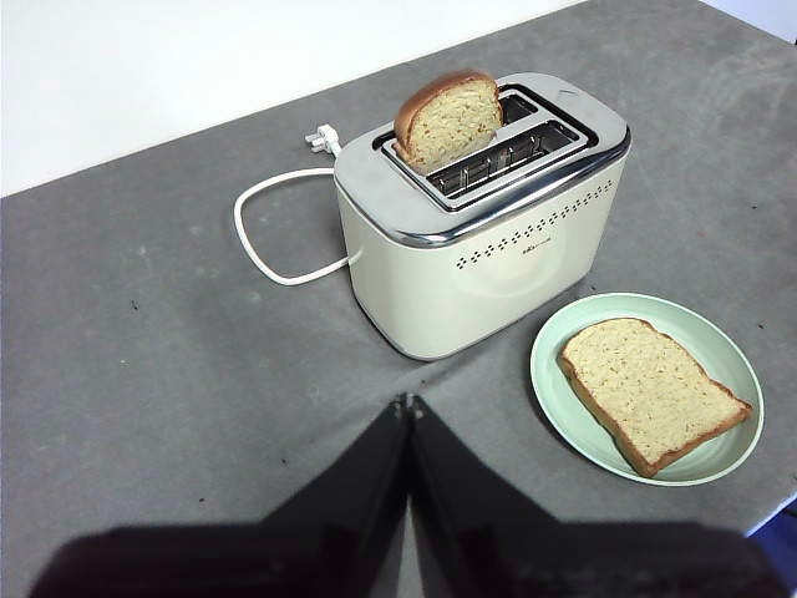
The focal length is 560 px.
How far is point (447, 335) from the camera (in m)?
0.517
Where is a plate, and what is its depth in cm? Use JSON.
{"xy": [554, 373], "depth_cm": 53.4}
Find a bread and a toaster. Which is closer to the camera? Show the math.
Bread: pixel (650, 391), depth ≈ 50.2 cm
Toaster: pixel (480, 243), depth ≈ 43.7 cm
Comparison: 43.7 < 50.2
Closer to the camera: toaster
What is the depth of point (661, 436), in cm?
47.1
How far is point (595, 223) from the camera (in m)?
0.526
